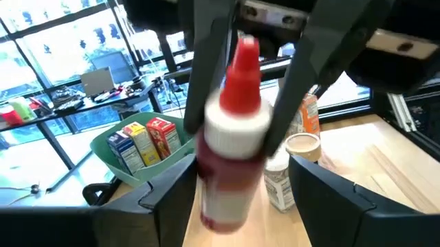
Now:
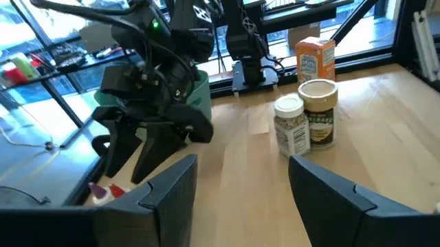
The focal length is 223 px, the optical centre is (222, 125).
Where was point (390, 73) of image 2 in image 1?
[370, 123]
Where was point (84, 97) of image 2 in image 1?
[78, 137]
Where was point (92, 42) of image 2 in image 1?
[92, 86]
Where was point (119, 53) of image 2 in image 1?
[117, 97]
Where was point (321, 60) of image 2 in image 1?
[305, 113]
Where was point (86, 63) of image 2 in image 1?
[84, 106]
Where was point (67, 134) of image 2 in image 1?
[56, 176]
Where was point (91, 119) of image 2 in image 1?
[83, 160]
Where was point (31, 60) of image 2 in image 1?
[29, 103]
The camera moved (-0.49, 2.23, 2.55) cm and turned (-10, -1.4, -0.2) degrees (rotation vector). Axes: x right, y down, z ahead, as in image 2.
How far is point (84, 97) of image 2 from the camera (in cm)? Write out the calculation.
In image 1: (78, 137)
Lens distortion: small
Corrected for the turn = (78, 137) rotated by (10, 1.4, 0.2) degrees = (85, 98)
Disparity in x = 85 - 84 = 1 px, too small to triangulate
Depth by eye ≈ 363.4 cm
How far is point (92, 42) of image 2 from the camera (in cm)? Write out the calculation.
In image 1: (92, 86)
Lens distortion: small
Corrected for the turn = (92, 86) rotated by (10, 1.4, 0.2) degrees = (93, 45)
Disparity in y = 45 - 42 = 3 px, too small to triangulate
Depth by eye ≈ 215.4 cm
